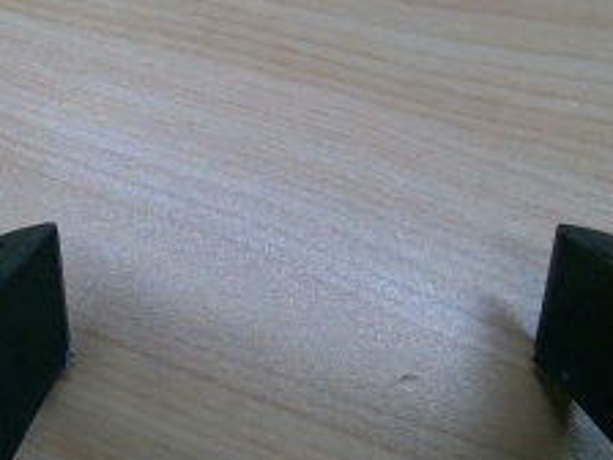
In this photo, of the spot at pixel (58,102) and the spot at pixel (261,390), the more distant one is the spot at pixel (58,102).
Looking through the camera, the spot at pixel (529,72) is about 13.6 cm away.
For the spot at pixel (12,371) versus the spot at pixel (143,398), closer to the camera is the spot at pixel (12,371).
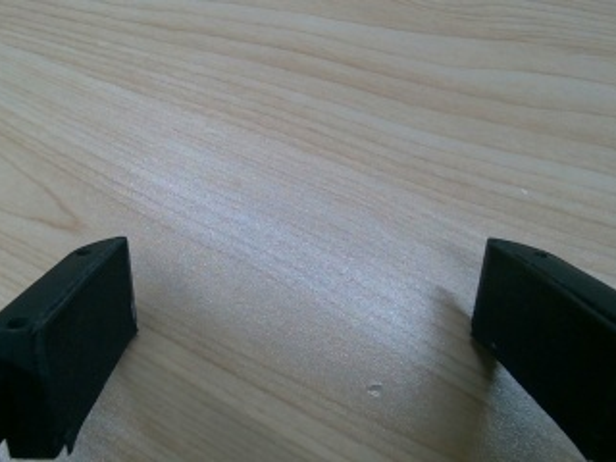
In this photo, of the spot at pixel (586,164) and the spot at pixel (364,362), the more distant one is the spot at pixel (586,164).
Looking through the camera, the spot at pixel (611,70) is about 15.3 cm away.
For the spot at pixel (178,27) versus the spot at pixel (518,233), closer to the camera is the spot at pixel (518,233).
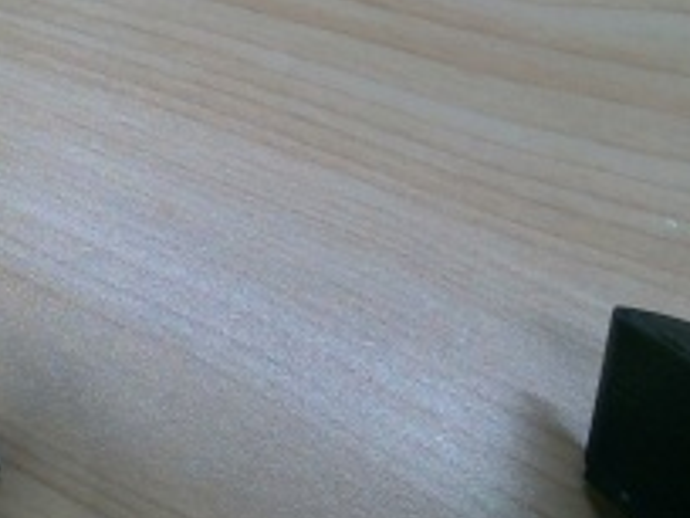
In this photo, of the spot at pixel (674,448) and the spot at pixel (583,201), the more distant one is the spot at pixel (583,201).
Looking through the camera, the spot at pixel (651,181) is about 13.4 cm away.
For the spot at pixel (5,28) versus the spot at pixel (8,495), closer to the camera is the spot at pixel (8,495).
